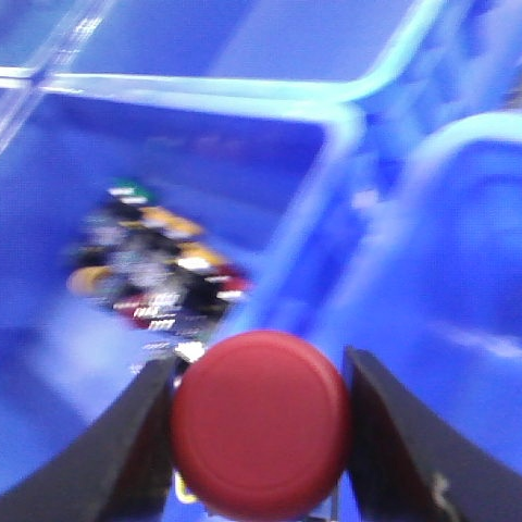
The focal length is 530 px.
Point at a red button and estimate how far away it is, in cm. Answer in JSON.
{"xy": [260, 421], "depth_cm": 9.6}
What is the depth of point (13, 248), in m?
0.571
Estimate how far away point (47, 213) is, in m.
0.582
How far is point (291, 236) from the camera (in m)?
0.256
